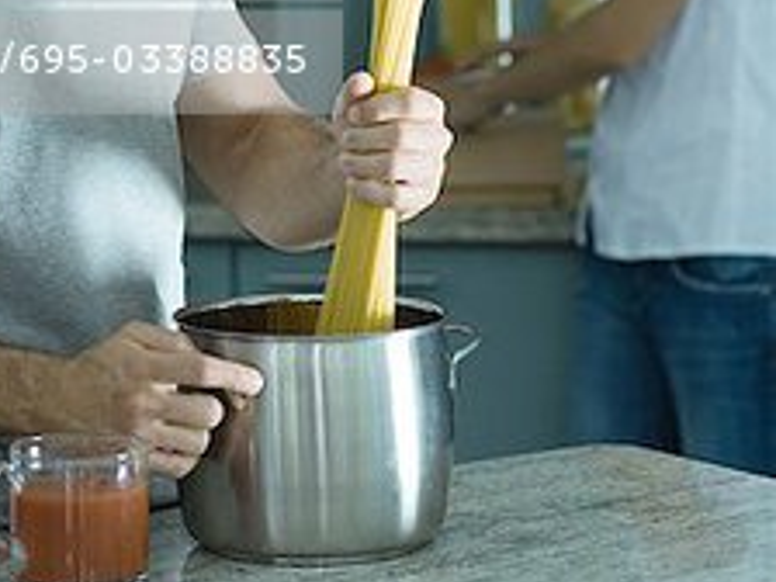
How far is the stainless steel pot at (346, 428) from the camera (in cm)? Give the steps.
Endpoints: (189, 338), (477, 338)
Actual size ≈ 16.9 cm
Size in pixels = 477 - 189 = 288 px
Focal length ≈ 4490 px
Depth = focal length · actual size / size in pixels = 4490 · 16.9 / 288 = 263.5 cm
